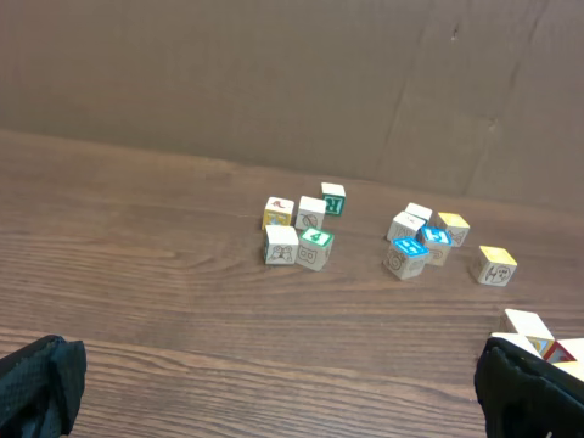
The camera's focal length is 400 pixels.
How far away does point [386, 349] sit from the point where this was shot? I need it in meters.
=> Depth: 0.330 meters.
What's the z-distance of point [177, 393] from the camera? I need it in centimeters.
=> Depth: 26.0 centimeters.
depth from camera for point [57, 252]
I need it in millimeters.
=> Approximately 359 millimeters.
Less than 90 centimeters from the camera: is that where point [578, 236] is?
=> yes
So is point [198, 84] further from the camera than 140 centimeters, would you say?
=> no
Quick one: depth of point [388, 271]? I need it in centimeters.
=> I'd estimate 42.8 centimeters.
